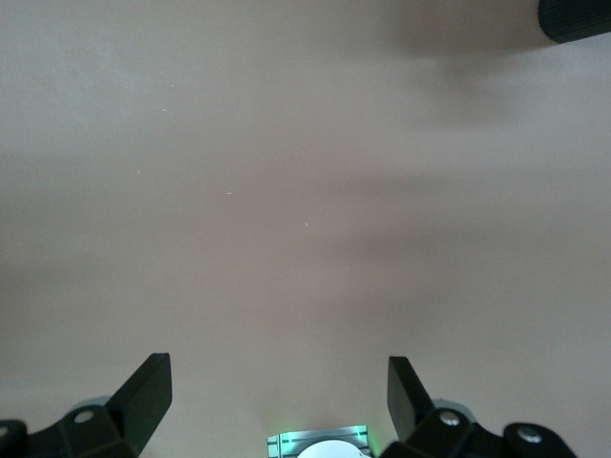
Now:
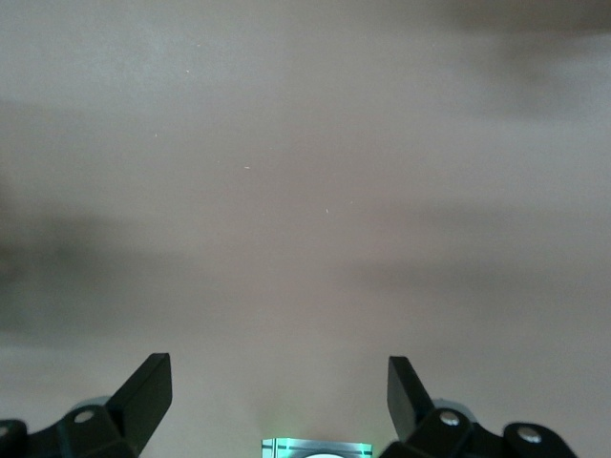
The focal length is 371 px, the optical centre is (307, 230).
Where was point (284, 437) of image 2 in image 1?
[287, 432]
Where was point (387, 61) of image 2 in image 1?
[347, 87]
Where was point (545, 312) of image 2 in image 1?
[502, 289]
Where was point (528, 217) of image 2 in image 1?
[480, 210]
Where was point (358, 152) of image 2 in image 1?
[329, 169]
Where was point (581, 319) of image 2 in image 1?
[531, 291]
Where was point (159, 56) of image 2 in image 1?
[135, 97]
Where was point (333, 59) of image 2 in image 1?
[299, 88]
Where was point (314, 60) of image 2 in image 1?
[282, 91]
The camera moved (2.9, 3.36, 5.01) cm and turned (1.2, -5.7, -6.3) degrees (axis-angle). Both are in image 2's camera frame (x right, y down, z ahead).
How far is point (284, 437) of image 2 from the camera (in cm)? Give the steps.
Match in image 1: (287, 432)
Lens distortion: small
With the camera's turn undone = (287, 432) rotated by (-1.2, 5.7, 6.3) degrees = (301, 440)
Parallax in x = 301 - 284 = 17 px
Pixels from centre = 301 - 307 = -6 px
Depth = (focal length * move right - pixels from centre * move ahead) / parallax = (371 * 2.9 - (-6) * 5.01) / 17 = (1075.9 - (-30.06)) / 17 = 1105.96 / 17 = 65.1 cm
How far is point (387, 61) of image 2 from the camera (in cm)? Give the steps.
Match in image 1: (347, 87)
Lens distortion: small
With the camera's turn undone = (347, 87) rotated by (-1.2, 5.7, 6.3) degrees = (400, 101)
Parallax in y = 101 - 61 = 40 px
Pixels from centre = 101 - 230 = -129 px
Depth = (focal length * move down - pixels from centre * move ahead) / parallax = (371 * 3.36 - (-129) * 5.01) / 40 = (1246.56 - (-646.29)) / 40 = 1892.85 / 40 = 47.3 cm
